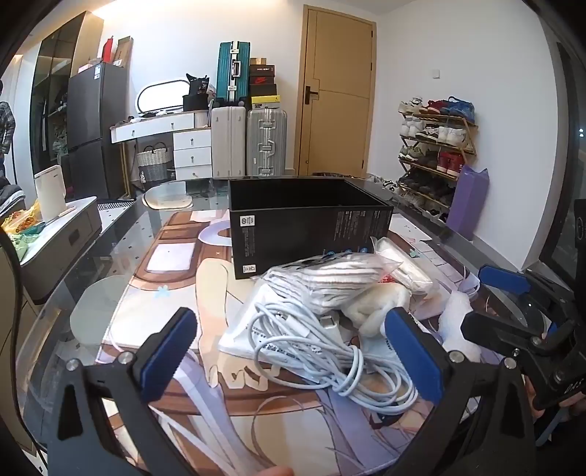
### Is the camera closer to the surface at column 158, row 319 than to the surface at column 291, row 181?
Yes

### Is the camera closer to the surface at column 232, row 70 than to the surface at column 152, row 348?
No

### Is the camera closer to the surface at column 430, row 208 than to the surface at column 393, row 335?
No

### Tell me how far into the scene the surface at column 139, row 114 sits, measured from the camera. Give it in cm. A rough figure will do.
161 centimetres

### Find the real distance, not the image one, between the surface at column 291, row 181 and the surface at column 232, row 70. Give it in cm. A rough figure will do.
183 centimetres

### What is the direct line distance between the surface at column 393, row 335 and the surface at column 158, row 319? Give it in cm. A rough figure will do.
18 centimetres

